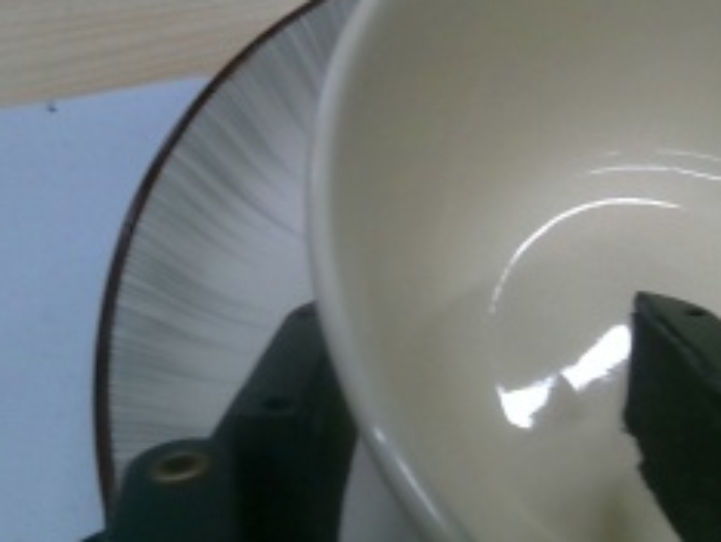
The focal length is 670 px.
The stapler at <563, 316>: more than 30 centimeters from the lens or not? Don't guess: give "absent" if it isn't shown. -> absent
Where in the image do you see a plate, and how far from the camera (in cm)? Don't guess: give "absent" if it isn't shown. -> <193, 271>, 12 centimeters
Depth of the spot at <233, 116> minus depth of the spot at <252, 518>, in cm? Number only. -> 6
